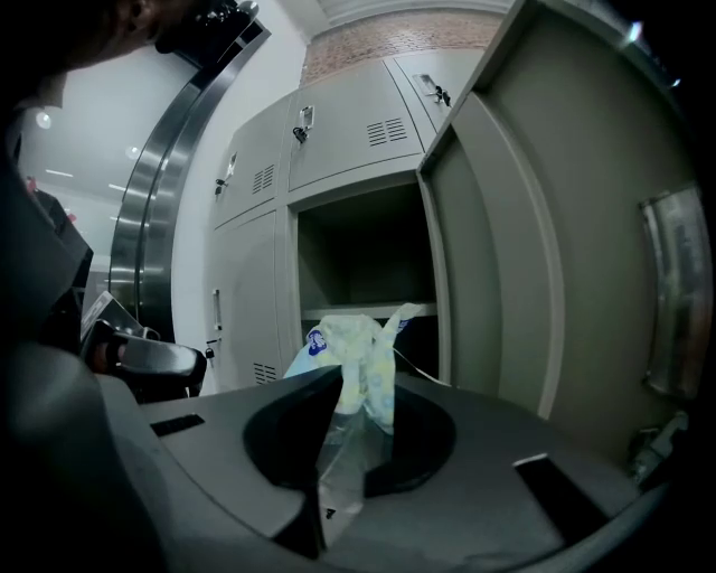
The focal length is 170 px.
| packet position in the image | (348,343) |
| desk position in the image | no desk in view |
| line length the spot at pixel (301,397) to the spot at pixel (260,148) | 57.2 centimetres |
